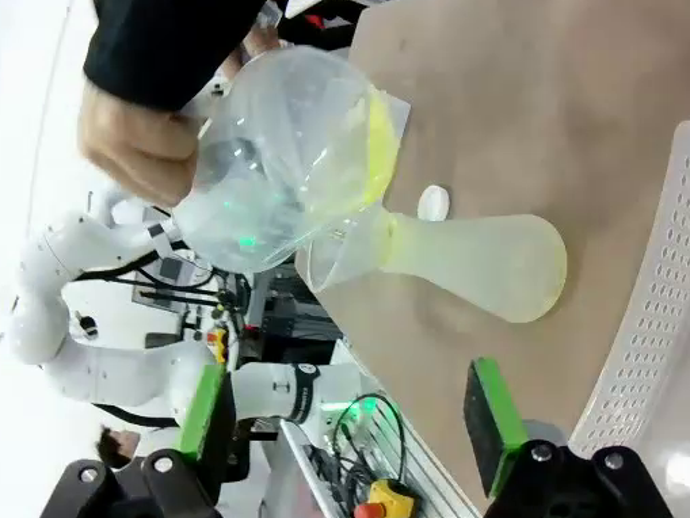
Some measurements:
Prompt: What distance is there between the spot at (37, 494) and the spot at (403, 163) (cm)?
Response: 288.6

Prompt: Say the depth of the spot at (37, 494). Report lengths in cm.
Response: 226.2

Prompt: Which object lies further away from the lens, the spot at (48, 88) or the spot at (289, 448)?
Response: spot at (48, 88)

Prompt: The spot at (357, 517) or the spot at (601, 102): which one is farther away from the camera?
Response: spot at (357, 517)

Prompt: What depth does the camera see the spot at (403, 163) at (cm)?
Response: 72.5

